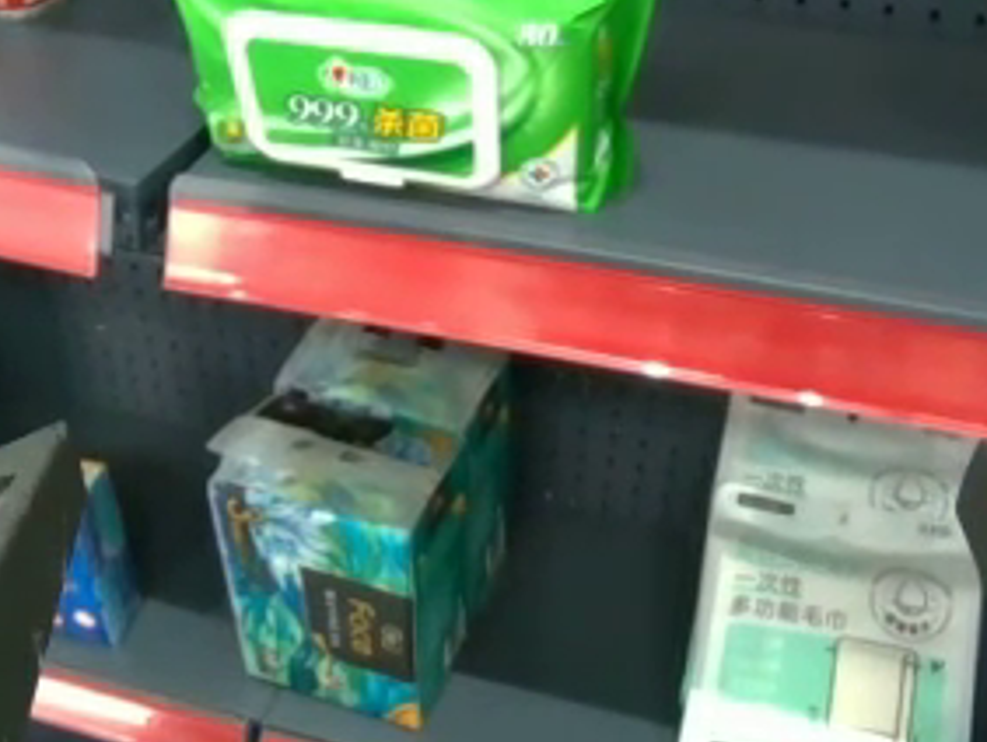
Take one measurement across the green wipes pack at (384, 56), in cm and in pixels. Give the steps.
Physical size ≈ 18.4 cm
Endpoints: (194, 50), (638, 66)
Size in pixels = sqrt((638 - 194)^2 + (66 - 50)^2) = 444 px
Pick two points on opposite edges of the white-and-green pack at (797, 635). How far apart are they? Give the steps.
Physical size ≈ 17.2 cm
Endpoints: (698, 622), (975, 661)
Size in pixels = sqrt((975 - 698)^2 + (661 - 622)^2) = 280 px
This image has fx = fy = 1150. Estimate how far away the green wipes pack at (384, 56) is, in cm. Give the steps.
Depth = focal length * physical size / size in pixels = 1150 * 18.4 / 444 = 47.7 cm
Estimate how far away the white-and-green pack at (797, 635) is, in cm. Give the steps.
Depth = focal length * physical size / size in pixels = 1150 * 17.2 / 280 = 70.6 cm
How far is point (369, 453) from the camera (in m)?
0.670
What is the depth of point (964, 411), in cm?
44.1
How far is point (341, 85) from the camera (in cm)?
46.1
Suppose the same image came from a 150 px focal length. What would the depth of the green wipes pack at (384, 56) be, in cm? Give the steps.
Depth = focal length * physical size / size in pixels = 150 * 18.4 / 444 = 6.2 cm
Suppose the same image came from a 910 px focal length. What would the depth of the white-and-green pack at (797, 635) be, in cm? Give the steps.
Depth = focal length * physical size / size in pixels = 910 * 17.2 / 280 = 55.9 cm
